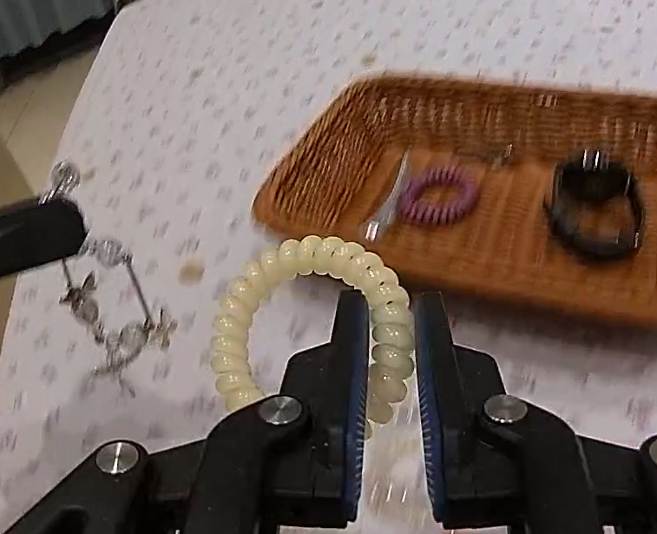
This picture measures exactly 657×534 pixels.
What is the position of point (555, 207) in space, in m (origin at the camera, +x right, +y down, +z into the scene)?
(0.137, -0.033, 0.302)

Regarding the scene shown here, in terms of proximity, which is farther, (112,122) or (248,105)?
(112,122)

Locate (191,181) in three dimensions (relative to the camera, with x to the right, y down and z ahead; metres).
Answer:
(-0.126, -0.074, 0.472)

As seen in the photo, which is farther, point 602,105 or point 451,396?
point 602,105

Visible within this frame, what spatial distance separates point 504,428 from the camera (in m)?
0.08

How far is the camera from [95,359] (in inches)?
13.83

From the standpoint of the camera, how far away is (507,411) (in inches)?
3.16

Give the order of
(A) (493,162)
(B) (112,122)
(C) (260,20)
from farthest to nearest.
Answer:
(C) (260,20) > (B) (112,122) > (A) (493,162)

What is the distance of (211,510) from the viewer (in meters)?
0.07

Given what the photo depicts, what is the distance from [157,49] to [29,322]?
1.675 feet

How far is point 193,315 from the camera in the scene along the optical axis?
1.192 feet

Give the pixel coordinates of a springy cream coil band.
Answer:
[306,279]

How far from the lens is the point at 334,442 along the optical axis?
0.263ft

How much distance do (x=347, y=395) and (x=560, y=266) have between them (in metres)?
0.26

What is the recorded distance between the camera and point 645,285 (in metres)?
0.28

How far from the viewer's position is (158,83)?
64.3 centimetres

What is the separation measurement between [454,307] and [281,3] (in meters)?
0.64

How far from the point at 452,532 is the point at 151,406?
0.631 ft
